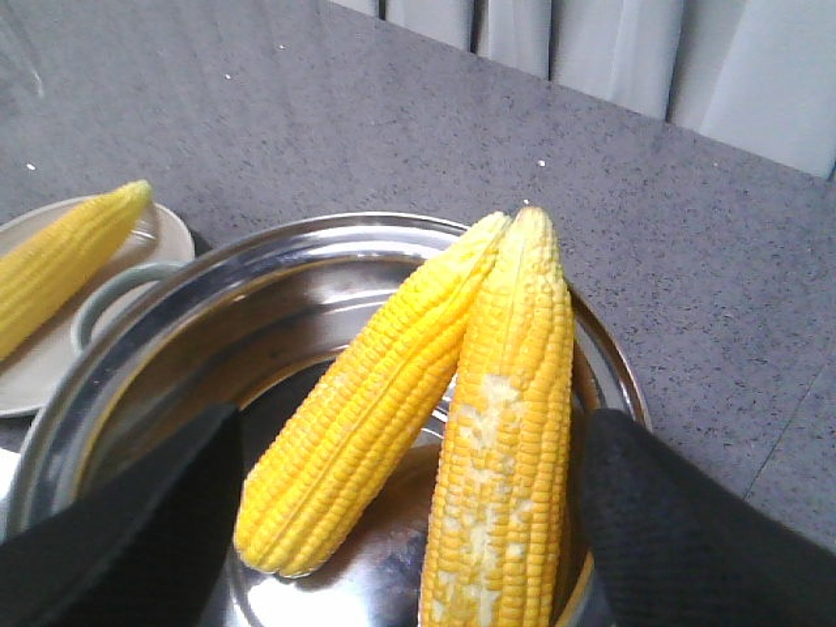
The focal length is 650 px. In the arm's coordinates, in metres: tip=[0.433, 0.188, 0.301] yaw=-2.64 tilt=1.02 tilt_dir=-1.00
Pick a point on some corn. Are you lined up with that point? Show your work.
Corn: pixel (489, 574)
Where the gripper would land if lowered vertically: (450, 620)
Gap right in the picture ≈ 0.015 m
Gap up in the picture ≈ 0.012 m
Picture right, in the arm's axes = (cos(yaw), sin(yaw)) = (cos(-2.64), sin(-2.64)) = (-0.877, -0.481)
Picture up, in the arm's axes = (-sin(yaw), cos(yaw)) = (0.481, -0.877)
Move = gap right × picture right + gap up × picture up = 0.015 × (-0.877, -0.481) + 0.012 × (0.481, -0.877) = (-0.007, -0.018) m
Target = tip + move = (0.433, 0.188) + (-0.007, -0.018) = (0.426, 0.170) m
Length of the move = √((-0.007)² + (-0.018)²) = 0.019 m
Lined up (within 0.02 m)? 0.019 < 0.02, so yes
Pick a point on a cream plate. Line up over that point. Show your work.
Cream plate: pixel (35, 366)
Where the gripper would land if lowered vertically: (450, 620)
Gap right in the picture ≈ -0.283 m
Gap up in the picture ≈ 0.180 m
Picture right, in the arm's axes = (cos(yaw), sin(yaw)) = (cos(-2.64), sin(-2.64)) = (-0.877, -0.481)
Picture up, in the arm's axes = (-sin(yaw), cos(yaw)) = (0.481, -0.877)
Move = gap right × picture right + gap up × picture up = -0.283 × (-0.877, -0.481) + 0.180 × (0.481, -0.877) = (0.335, -0.022) m
Target = tip + move = (0.433, 0.188) + (0.335, -0.022) = (0.768, 0.166) m
Length of the move = √(0.335² + (-0.022)²) = 0.336 m
Already lined up (within 0.02 m)? 0.336 ≥ 0.02, so no
